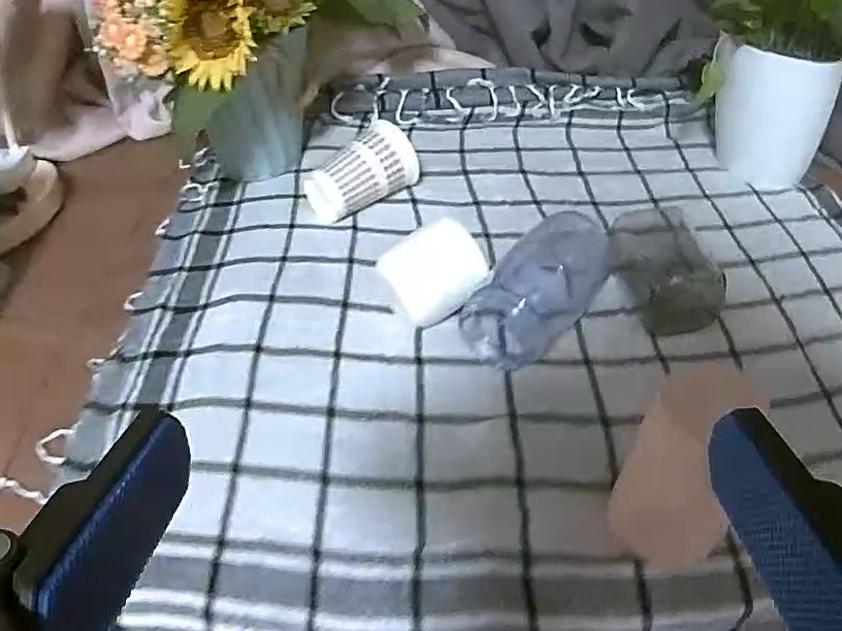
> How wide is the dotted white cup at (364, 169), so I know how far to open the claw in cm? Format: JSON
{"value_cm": 5.8}
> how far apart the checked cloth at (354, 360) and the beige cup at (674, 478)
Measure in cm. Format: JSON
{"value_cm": 24.8}
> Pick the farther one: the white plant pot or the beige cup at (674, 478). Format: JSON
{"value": "white plant pot"}
